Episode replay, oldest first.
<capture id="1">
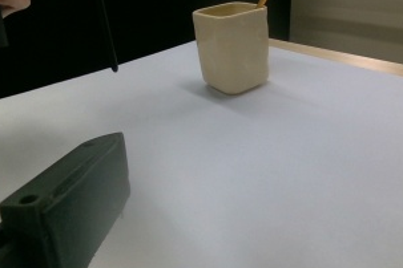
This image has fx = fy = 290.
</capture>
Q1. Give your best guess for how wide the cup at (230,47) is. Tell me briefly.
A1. Roughly 97 millimetres.

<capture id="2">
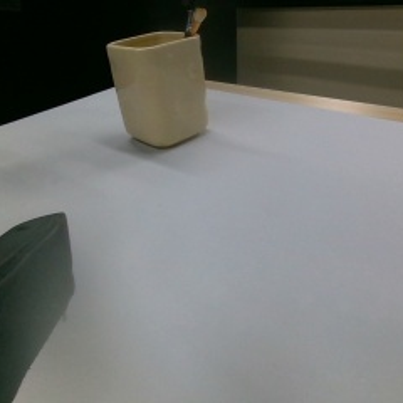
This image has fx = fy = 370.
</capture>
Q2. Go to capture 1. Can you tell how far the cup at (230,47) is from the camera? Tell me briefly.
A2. Approximately 370 millimetres.

